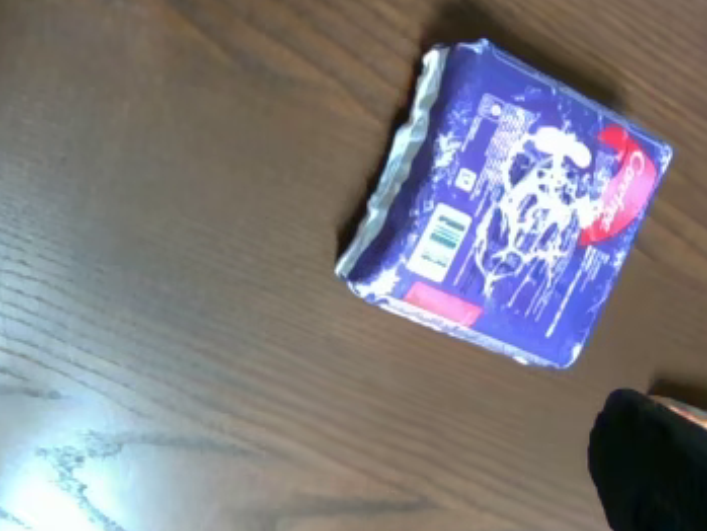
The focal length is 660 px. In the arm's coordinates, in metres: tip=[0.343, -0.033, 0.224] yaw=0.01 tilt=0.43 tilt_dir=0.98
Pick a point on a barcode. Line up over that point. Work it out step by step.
Barcode: at (448, 223)
Spot straight below the gripper: (145, 214)
Gap right in the picture ≈ 0.130 m
Gap up in the picture ≈ 0.000 m
Picture right, in the arm's axes = (cos(yaw), sin(yaw)) = (cos(0.01), sin(0.01)) = (1.000, 0.010)
Picture up, in the arm's axes = (-sin(yaw), cos(yaw)) = (-0.010, 1.000)
Move = gap right × picture right + gap up × picture up = 0.130 × (1.000, 0.010) + 0.000 × (-0.010, 1.000) = (0.130, 0.001) m
New position = tip + move = (0.343, -0.033) + (0.130, 0.001) = (0.473, -0.032) m
Distance to move = √(0.130² + 0.001²) = 0.130 m
Lined up to begin with (within 0.02 m)? 0.130 ≥ 0.02, so no
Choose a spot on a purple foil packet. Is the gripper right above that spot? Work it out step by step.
Purple foil packet: at (489, 250)
Spot straight below the gripper: (145, 214)
Gap right in the picture ≈ 0.151 m
Gap up in the picture ≈ -0.013 m
Picture right, in the arm's axes = (cos(yaw), sin(yaw)) = (cos(0.01), sin(0.01)) = (1.000, 0.010)
Picture up, in the arm's axes = (-sin(yaw), cos(yaw)) = (-0.010, 1.000)
Move = gap right × picture right + gap up × picture up = 0.151 × (1.000, 0.010) + (-0.013) × (-0.010, 1.000) = (0.151, -0.011) m
New position = tip + move = (0.343, -0.033) + (0.151, -0.011) = (0.494, -0.044) m
Distance to move = √(0.151² + (-0.011)²) = 0.151 m
Lined up (within 0.02 m)? 0.151 ≥ 0.02, so no
